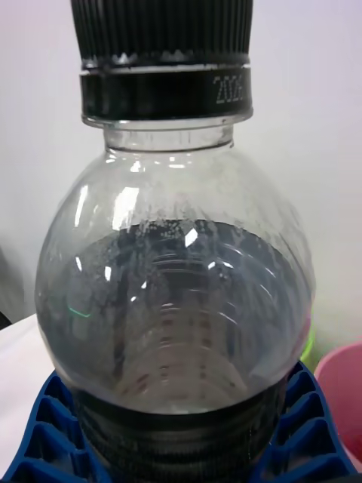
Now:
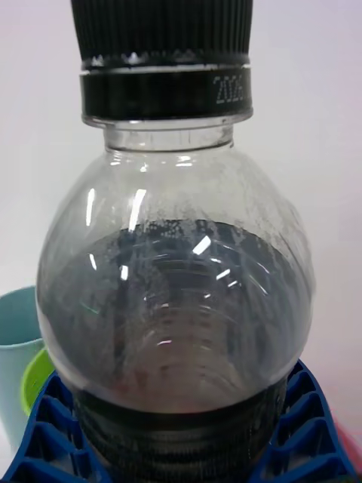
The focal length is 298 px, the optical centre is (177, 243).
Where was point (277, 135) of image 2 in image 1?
out of view
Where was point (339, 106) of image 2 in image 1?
out of view
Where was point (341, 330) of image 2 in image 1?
out of view
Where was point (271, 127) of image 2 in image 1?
out of view
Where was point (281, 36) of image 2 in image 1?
out of view
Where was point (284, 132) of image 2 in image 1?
out of view
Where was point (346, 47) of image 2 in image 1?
out of view
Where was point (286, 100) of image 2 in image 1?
out of view
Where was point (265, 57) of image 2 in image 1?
out of view
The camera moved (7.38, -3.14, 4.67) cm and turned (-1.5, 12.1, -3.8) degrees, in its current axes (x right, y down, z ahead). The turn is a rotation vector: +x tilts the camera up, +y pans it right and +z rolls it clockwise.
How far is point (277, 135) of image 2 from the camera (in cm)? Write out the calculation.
In image 1: out of view, so can't triangulate
Estimated depth ≈ 36.5 cm
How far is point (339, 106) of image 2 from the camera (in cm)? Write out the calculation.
In image 1: out of view, so can't triangulate
Estimated depth ≈ 33.3 cm
